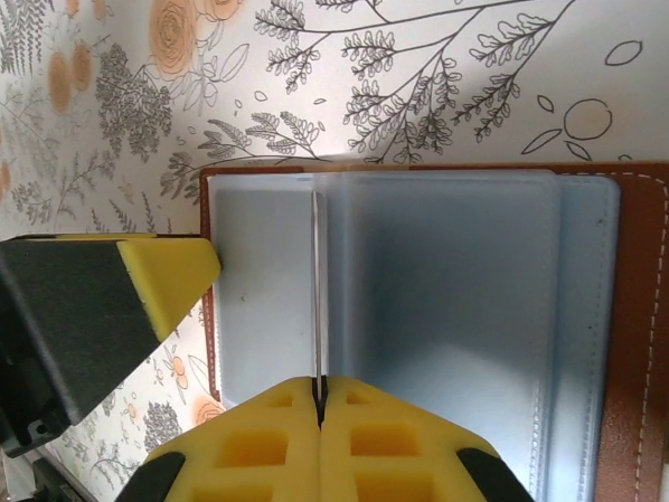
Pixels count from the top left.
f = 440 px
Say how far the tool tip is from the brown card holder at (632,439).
around 6.5 cm
